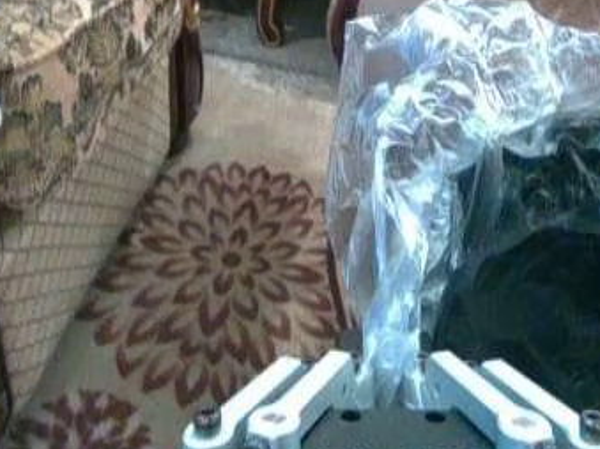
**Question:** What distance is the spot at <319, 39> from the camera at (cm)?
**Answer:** Approximately 201.1 cm.

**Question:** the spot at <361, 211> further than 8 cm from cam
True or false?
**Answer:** true

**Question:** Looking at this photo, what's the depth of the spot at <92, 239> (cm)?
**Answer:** About 100.8 cm.

